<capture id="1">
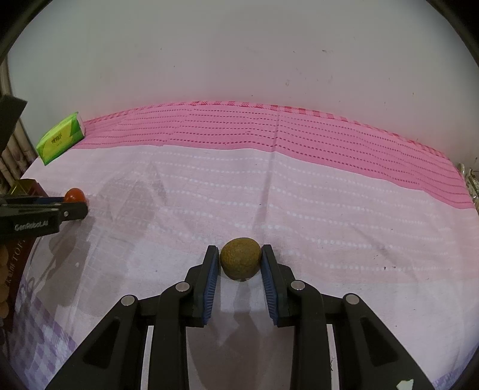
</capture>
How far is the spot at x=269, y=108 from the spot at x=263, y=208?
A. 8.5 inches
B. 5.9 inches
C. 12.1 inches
A. 8.5 inches
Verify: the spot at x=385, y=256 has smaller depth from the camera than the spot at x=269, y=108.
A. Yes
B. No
A. Yes
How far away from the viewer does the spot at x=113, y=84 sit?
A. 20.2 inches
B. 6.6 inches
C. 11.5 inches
C. 11.5 inches
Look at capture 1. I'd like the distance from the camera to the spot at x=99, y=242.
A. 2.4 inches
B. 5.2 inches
B. 5.2 inches
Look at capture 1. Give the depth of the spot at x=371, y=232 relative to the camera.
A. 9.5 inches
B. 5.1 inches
B. 5.1 inches
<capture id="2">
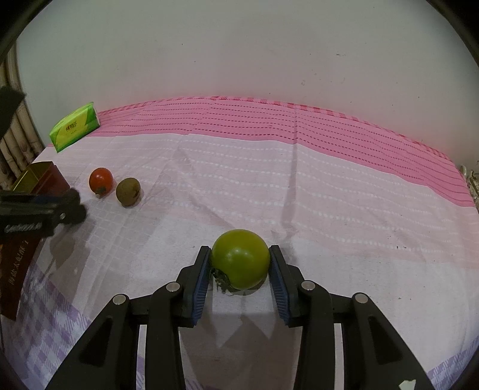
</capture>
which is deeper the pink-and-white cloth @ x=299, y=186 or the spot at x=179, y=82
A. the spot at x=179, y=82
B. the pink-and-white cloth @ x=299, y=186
A. the spot at x=179, y=82
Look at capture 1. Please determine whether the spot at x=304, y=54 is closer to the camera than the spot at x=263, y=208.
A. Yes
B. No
B. No
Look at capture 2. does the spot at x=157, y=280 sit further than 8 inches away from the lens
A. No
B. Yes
A. No
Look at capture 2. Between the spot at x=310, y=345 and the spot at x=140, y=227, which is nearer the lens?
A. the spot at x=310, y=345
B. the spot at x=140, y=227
A. the spot at x=310, y=345
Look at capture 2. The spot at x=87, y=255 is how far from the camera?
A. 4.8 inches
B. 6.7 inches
A. 4.8 inches
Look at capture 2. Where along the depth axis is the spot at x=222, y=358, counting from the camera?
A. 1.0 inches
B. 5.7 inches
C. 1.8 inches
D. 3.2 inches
D. 3.2 inches
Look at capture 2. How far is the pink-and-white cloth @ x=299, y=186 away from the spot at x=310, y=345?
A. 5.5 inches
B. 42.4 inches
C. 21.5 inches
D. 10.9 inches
A. 5.5 inches
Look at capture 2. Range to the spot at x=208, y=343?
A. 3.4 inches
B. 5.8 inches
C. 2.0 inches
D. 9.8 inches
A. 3.4 inches
